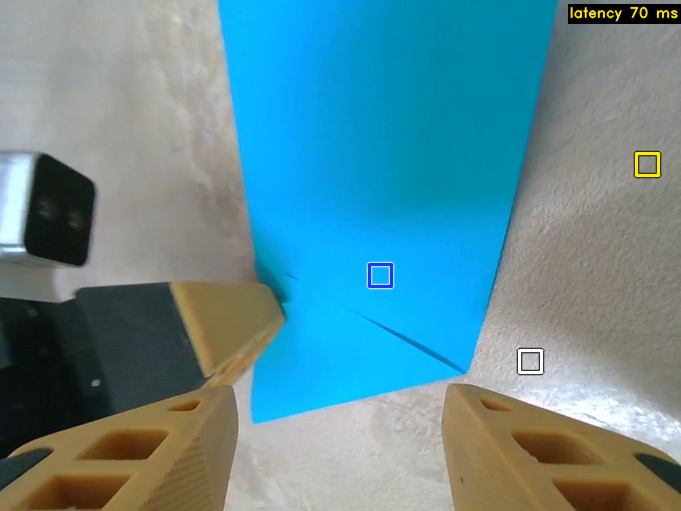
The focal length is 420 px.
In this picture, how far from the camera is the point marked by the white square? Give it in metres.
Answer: 0.107
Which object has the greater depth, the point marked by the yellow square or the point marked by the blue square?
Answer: point marked by the blue square
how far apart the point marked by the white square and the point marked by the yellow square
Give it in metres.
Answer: 0.054
